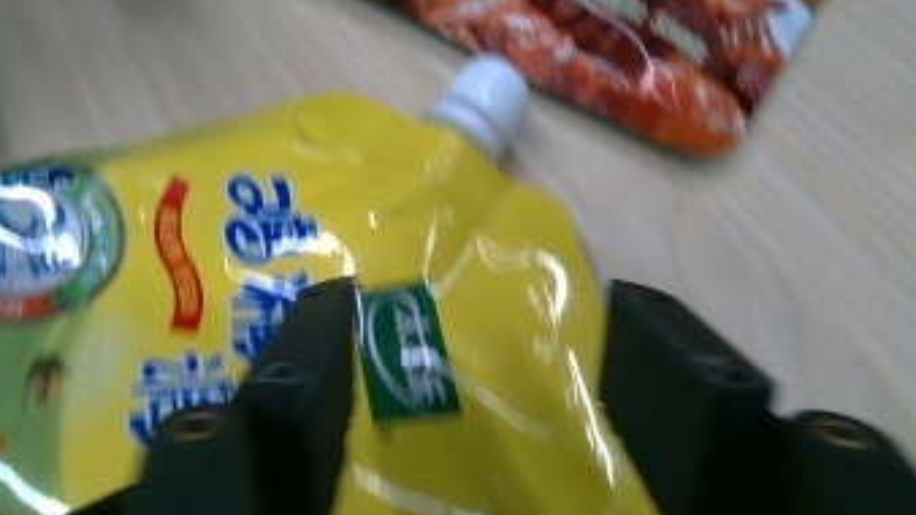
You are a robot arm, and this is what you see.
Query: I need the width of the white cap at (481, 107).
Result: Roughly 1.9 centimetres
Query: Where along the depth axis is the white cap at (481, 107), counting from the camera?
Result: Roughly 14.1 centimetres
